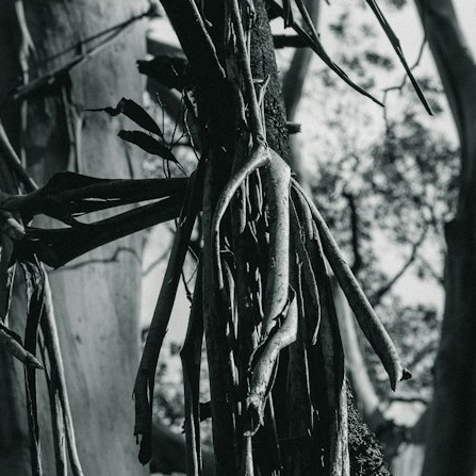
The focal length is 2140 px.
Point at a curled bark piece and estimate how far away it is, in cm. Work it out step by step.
Location: (161, 319)
Opposite edges: (142, 463), (196, 169)
Size in pixels = √((196 - 142)² + (463 - 169)²) = 299 px
Actual size ≈ 65.0 cm
Distance from the camera = focal length × actual size / size in pixels = 2140 × 65.0 / 299 = 465.2 cm
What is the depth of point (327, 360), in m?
4.680
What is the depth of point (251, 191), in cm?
471.3
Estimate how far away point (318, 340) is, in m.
4.715
